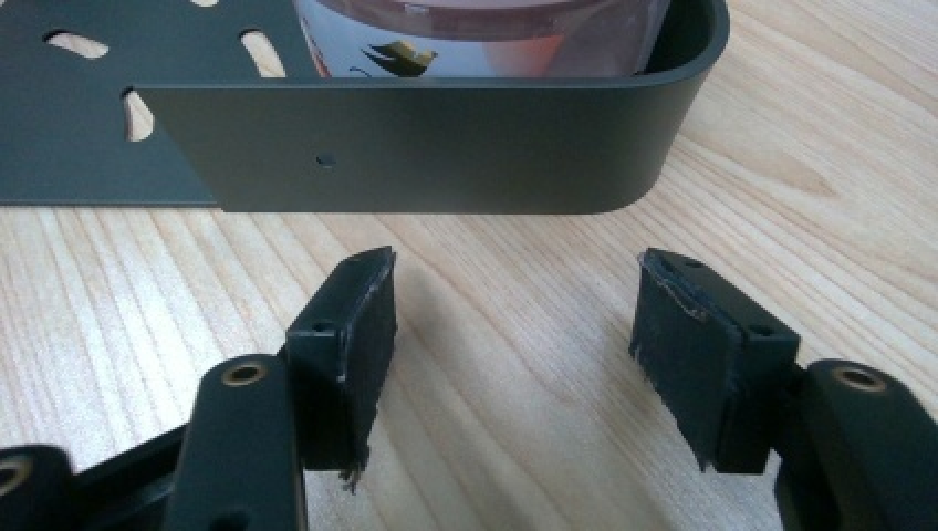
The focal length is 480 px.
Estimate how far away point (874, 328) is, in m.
0.11
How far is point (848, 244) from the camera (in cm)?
12.1
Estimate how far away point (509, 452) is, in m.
0.10
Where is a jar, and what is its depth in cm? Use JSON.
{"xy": [377, 38], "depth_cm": 9.2}
